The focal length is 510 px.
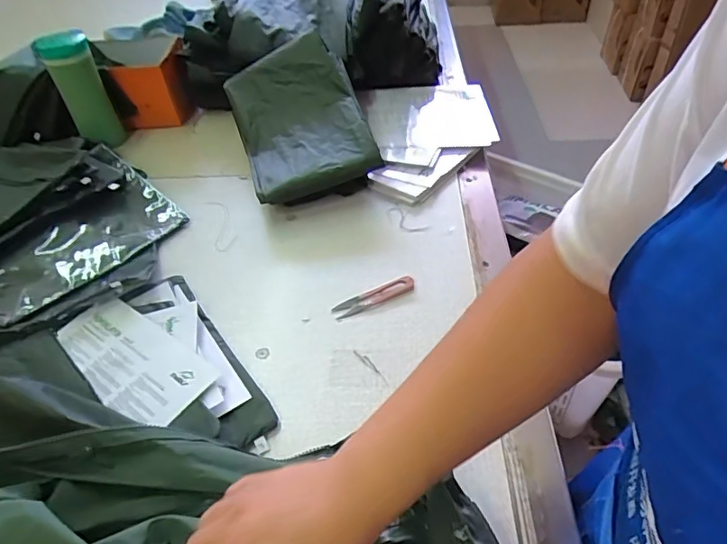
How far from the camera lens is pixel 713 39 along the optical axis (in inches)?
8.91

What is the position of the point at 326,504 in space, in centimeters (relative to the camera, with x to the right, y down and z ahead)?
(-2.2, 13.7, 29.8)

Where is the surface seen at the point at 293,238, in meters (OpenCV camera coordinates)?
(-0.097, -0.047, 0.701)

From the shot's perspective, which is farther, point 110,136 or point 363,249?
point 110,136

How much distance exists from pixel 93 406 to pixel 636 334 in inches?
18.50

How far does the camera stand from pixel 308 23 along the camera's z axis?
95.6cm

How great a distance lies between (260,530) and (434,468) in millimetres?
108

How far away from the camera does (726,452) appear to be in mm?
170

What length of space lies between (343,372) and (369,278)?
138 mm

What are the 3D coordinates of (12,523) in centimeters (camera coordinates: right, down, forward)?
(-25.4, 18.2, 36.6)

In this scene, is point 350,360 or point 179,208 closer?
point 350,360

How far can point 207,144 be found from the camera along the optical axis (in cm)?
87.4

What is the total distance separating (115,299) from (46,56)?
1.364ft

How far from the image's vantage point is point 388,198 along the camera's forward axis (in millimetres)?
750

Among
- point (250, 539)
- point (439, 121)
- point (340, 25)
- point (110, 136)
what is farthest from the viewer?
point (439, 121)

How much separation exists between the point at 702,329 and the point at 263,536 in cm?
24.7

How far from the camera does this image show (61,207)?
0.68 metres

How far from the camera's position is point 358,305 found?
1.952 ft

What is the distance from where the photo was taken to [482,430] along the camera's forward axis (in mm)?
315

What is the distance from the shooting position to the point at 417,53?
1.04m

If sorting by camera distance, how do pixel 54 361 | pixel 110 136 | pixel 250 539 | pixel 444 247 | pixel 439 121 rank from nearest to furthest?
pixel 250 539 < pixel 54 361 < pixel 444 247 < pixel 110 136 < pixel 439 121

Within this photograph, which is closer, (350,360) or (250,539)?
(250,539)
